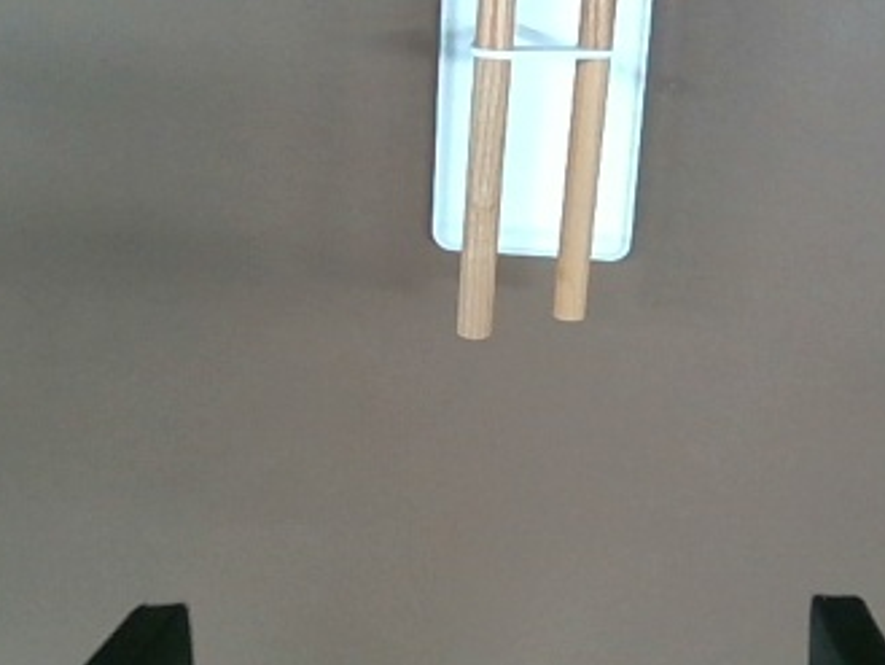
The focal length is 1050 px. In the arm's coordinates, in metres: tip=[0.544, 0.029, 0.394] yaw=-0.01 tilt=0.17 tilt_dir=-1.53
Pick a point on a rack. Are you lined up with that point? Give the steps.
Rack: pixel (550, 22)
Where the gripper would land: (544, 164)
Offset right in the picture ≈ 0.004 m
Offset up in the picture ≈ 0.068 m
Picture right, in the arm's axes = (cos(yaw), sin(yaw)) = (cos(-0.01), sin(-0.01)) = (1.000, -0.010)
Picture up, in the arm's axes = (-sin(yaw), cos(yaw)) = (0.010, 1.000)
Move = offset right × picture right + offset up × picture up = 0.004 × (1.000, -0.010) + 0.068 × (0.010, 1.000) = (0.005, 0.068) m
Target = tip + move = (0.544, 0.029) + (0.005, 0.068) = (0.549, 0.097) m
Length of the move = √(0.005² + 0.068²) = 0.068 m
Lined up (within 0.02 m)? 0.068 ≥ 0.02, so no
